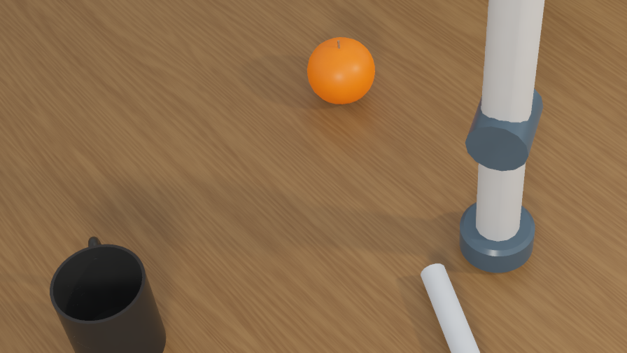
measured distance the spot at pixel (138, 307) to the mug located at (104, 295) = 10.1 centimetres.
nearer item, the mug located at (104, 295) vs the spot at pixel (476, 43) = The mug located at (104, 295).
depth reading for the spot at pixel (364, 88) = 121.9 centimetres.
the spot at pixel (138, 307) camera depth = 98.3 centimetres.
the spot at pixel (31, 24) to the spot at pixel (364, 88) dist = 45.0 centimetres.
